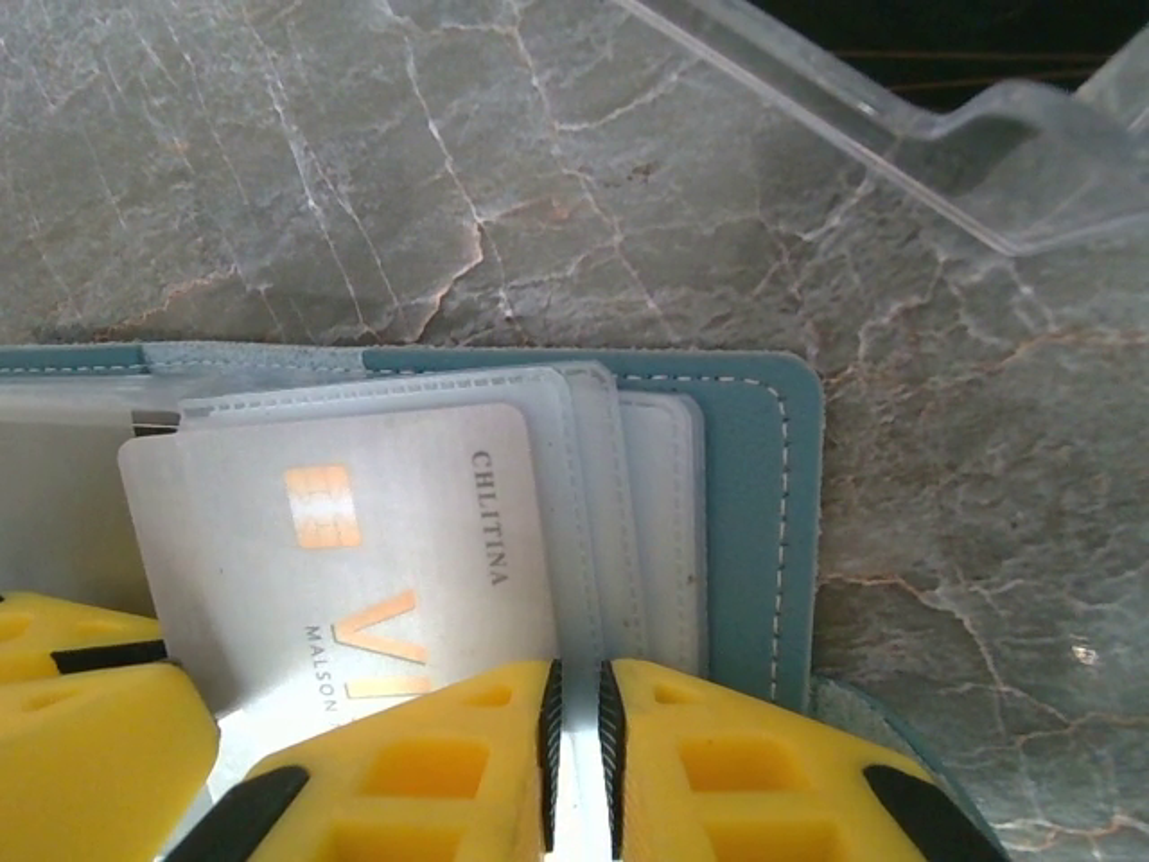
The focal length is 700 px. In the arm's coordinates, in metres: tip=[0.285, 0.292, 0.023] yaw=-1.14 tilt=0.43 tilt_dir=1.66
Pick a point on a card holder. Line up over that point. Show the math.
Card holder: pixel (756, 485)
Spot straight below the gripper: (584, 689)
Offset right in the image ≈ 0.020 m
Offset up in the image ≈ 0.031 m
Image right, in the arm's axes = (cos(yaw), sin(yaw)) = (cos(-1.14), sin(-1.14)) = (0.418, -0.909)
Image up, in the arm's axes = (-sin(yaw), cos(yaw)) = (0.909, 0.418)
Move = offset right * image right + offset up * image up = 0.020 * (0.418, -0.909) + 0.031 * (0.909, 0.418) = (0.037, -0.005) m
Target = tip + move = (0.285, 0.292) + (0.037, -0.005) = (0.322, 0.287) m
Length of the move = sqrt(0.037^2 + (-0.005)^2) = 0.037 m
Already lined up (within 0.02 m)? 0.037 >= 0.02, so no
